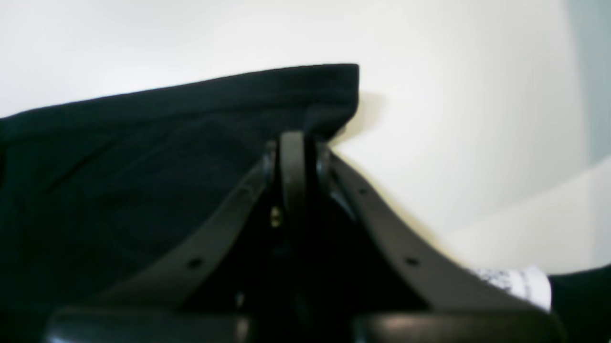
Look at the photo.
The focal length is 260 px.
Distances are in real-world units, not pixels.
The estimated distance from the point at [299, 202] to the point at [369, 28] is 9.2 cm.
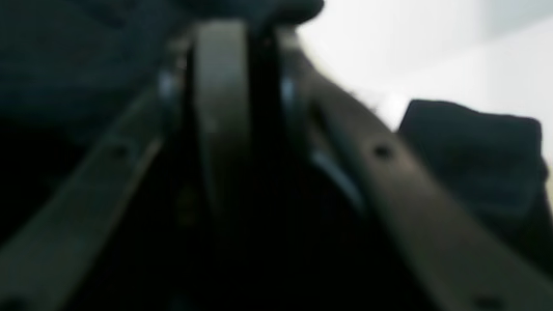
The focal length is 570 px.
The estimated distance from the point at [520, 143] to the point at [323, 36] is 6.9 cm.
